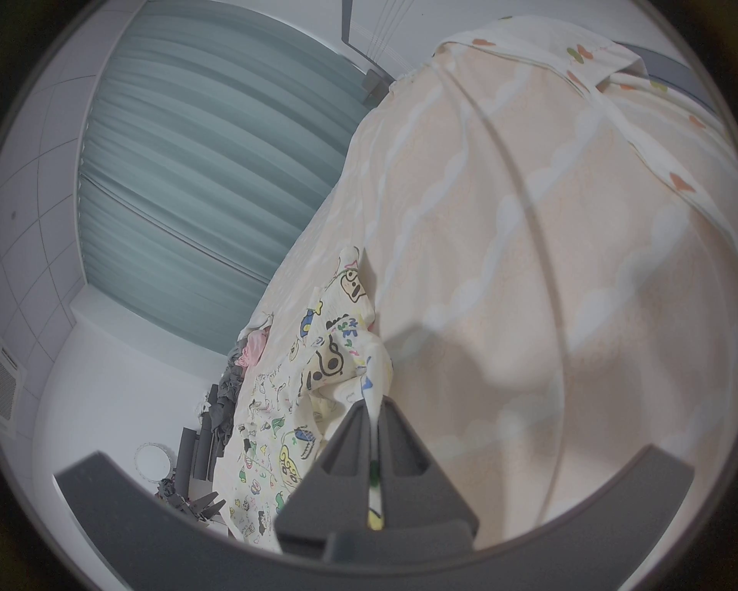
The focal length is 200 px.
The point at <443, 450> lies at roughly 9.2 centimeters from the camera.
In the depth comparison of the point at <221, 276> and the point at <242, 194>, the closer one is the point at <242, 194>.
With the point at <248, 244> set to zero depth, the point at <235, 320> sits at 48.9 centimeters.
